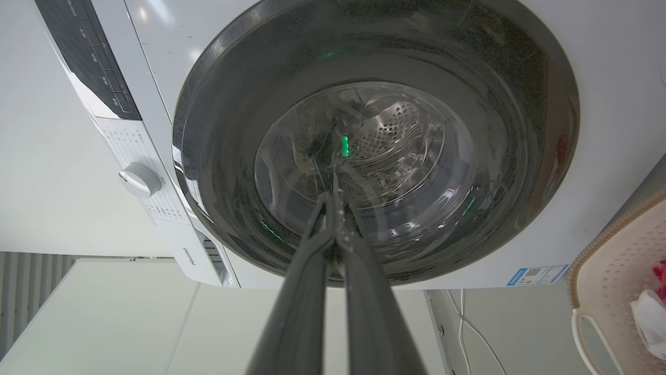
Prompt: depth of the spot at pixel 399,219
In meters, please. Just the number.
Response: 0.46

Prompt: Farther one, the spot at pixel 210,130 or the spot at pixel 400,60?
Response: spot at pixel 210,130

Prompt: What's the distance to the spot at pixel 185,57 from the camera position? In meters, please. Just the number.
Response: 0.28

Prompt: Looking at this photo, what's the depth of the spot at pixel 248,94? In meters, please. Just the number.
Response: 0.26

